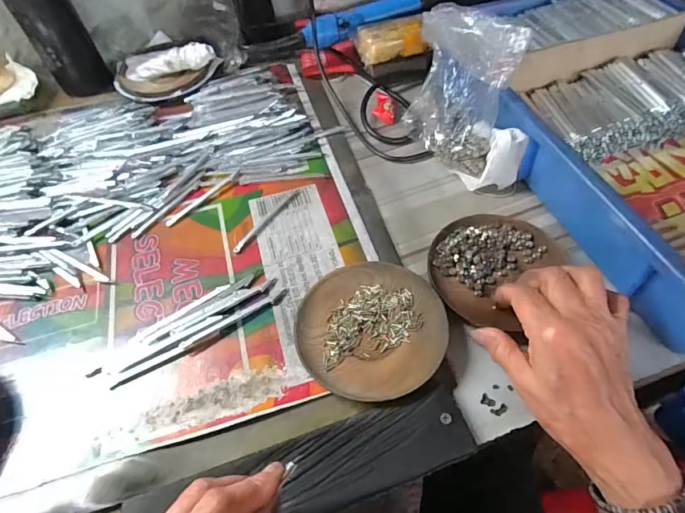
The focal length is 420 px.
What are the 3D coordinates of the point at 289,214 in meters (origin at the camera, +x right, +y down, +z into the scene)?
(-0.053, -0.043, 0.419)

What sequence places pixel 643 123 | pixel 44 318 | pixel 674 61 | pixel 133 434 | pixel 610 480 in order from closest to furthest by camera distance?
pixel 610 480, pixel 133 434, pixel 44 318, pixel 643 123, pixel 674 61

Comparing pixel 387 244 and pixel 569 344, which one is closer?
pixel 569 344

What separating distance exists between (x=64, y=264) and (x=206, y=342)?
170 millimetres

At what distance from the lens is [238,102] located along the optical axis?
1.596 feet

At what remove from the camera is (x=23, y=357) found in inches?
13.67

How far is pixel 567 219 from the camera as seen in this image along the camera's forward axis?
1.255 ft

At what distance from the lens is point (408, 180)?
0.438 meters

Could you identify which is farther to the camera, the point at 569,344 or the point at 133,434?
the point at 133,434

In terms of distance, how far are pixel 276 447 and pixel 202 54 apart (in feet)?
1.586

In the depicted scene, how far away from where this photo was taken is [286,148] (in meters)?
0.463

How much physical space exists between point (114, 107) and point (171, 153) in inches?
5.31

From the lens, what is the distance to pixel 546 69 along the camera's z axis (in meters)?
0.447

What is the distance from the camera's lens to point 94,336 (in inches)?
13.92

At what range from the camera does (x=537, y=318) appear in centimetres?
27.2

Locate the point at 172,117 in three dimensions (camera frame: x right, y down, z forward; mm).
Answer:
(-200, -164, 494)

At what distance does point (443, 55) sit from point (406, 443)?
364mm

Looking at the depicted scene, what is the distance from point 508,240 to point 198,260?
28.5 centimetres

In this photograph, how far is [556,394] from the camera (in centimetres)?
25.3

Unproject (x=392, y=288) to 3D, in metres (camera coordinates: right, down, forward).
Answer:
(0.042, 0.027, 0.349)

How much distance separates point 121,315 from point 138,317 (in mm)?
15

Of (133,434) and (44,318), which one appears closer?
(133,434)

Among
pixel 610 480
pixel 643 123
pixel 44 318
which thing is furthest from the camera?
pixel 643 123
